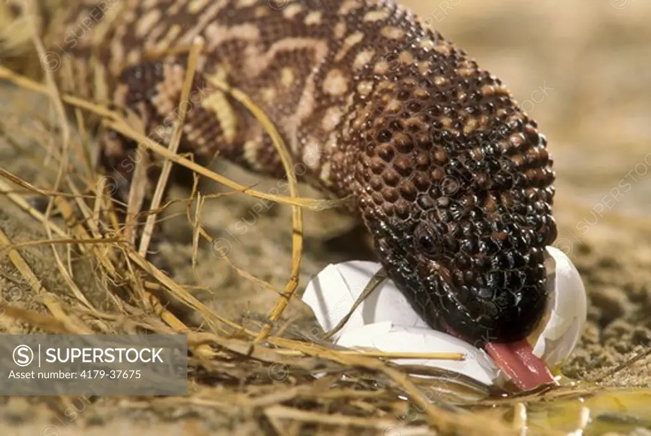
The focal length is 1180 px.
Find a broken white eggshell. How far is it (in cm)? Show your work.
Pixel: (418, 336)
Edges: (304, 301), (582, 327)
Size in the image = √((582 − 304)² + (327 − 301)²) = 279 px
Actual size ≈ 6.5 cm
Depth = focal length × actual size ÷ size in the image = 1180 × 6.5 ÷ 279 = 27.5 cm
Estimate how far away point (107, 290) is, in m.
0.28
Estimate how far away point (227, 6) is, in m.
0.34
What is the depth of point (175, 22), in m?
0.34
